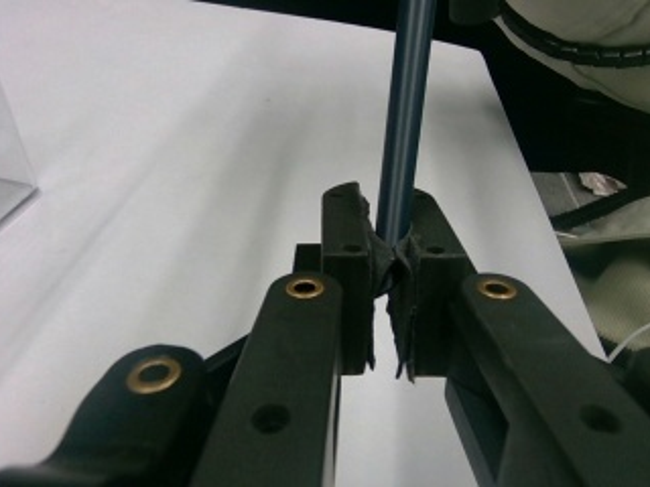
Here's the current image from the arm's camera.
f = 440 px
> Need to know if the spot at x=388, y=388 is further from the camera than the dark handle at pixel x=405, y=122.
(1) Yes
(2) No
(1) Yes
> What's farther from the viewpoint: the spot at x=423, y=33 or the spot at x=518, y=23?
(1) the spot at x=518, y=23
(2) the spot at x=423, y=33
(1) the spot at x=518, y=23
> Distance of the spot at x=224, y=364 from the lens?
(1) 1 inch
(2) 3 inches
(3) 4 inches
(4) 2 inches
(2) 3 inches
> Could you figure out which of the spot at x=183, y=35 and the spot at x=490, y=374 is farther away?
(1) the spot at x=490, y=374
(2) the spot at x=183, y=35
(2) the spot at x=183, y=35
